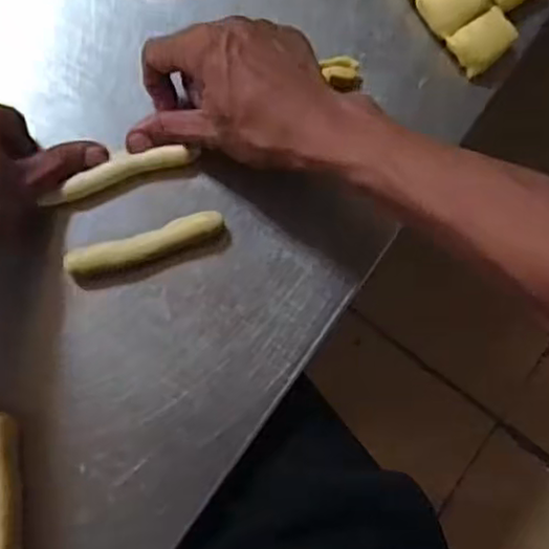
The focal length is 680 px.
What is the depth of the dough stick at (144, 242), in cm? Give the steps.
Endpoints: (64, 270), (225, 223)
Real span ≈ 11.0 cm
Span in the image = √((225 − 64)² + (270 − 223)²) = 168 px
Distance from the camera = focal length × real span / span in the image = 680 × 11.0 / 168 = 44.5 cm
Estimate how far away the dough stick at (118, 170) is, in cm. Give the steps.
Endpoints: (56, 200), (199, 153)
Real span ≈ 10.0 cm
Span in the image = √((199 − 56)² + (200 − 153)²) = 151 px
Distance from the camera = focal length × real span / span in the image = 680 × 10.0 / 151 = 45.0 cm
